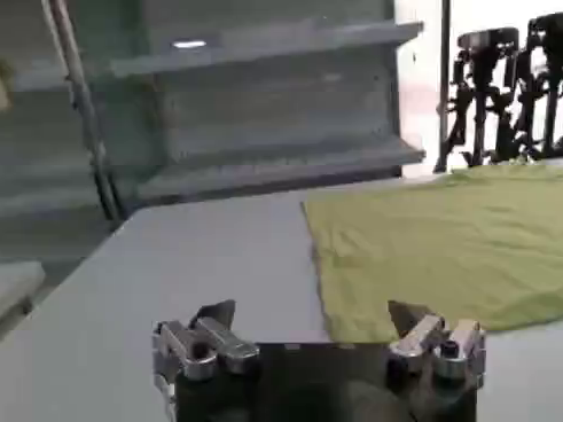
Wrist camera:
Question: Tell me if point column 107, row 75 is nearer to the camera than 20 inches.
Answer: Nope.

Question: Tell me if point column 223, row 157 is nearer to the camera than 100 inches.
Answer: Yep.

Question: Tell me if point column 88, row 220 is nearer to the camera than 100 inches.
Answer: Yep.

